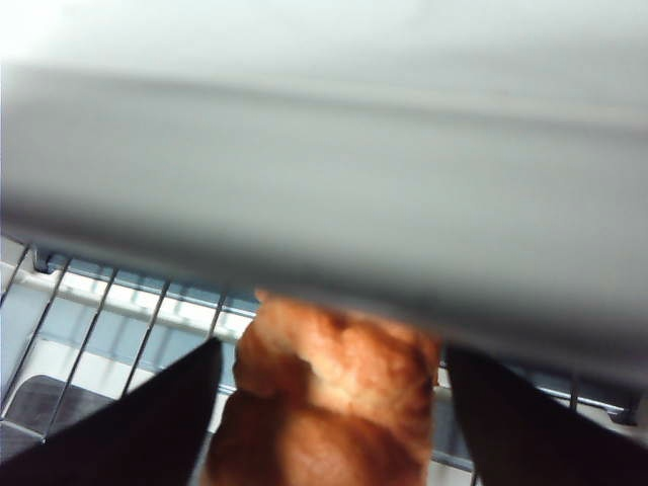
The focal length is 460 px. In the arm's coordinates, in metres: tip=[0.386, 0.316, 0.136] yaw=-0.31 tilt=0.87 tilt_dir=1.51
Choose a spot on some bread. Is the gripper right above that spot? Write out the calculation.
Bread: pixel (329, 405)
Spot straight below the gripper: (335, 351)
Error right in the picture ≈ 0.004 m
Error up in the picture ≈ -0.016 m
Picture right, in the arm's axes = (cos(yaw), sin(yaw)) = (cos(-0.31), sin(-0.31)) = (0.952, -0.305)
Picture up, in the arm's axes = (-sin(yaw), cos(yaw)) = (0.305, 0.952)
Move = error right × picture right + error up × picture up = 0.004 × (0.952, -0.305) + (-0.016) × (0.305, 0.952) = (-0.001, -0.016) m
Goal = tip + move = (0.386, 0.316) + (-0.001, -0.016) = (0.385, 0.300) m
Length of the move = √((-0.001)² + (-0.016)²) = 0.016 m
Lined up (within 0.02 m)? 0.016 < 0.02, so yes
